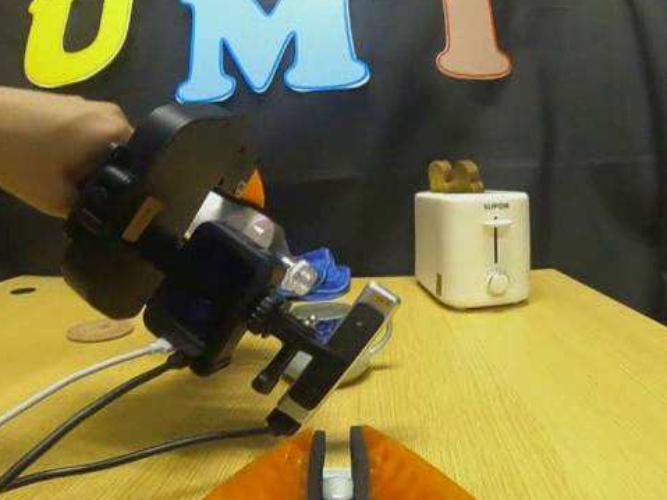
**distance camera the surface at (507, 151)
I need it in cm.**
74.6 centimeters.

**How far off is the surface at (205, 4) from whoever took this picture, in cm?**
70.2 centimeters.

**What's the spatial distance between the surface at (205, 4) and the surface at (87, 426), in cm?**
80.5 centimeters.

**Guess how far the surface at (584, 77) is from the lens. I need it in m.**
0.682 meters.

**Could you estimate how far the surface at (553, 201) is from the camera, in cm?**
75.3 centimeters.

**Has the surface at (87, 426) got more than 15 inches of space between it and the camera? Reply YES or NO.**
NO.

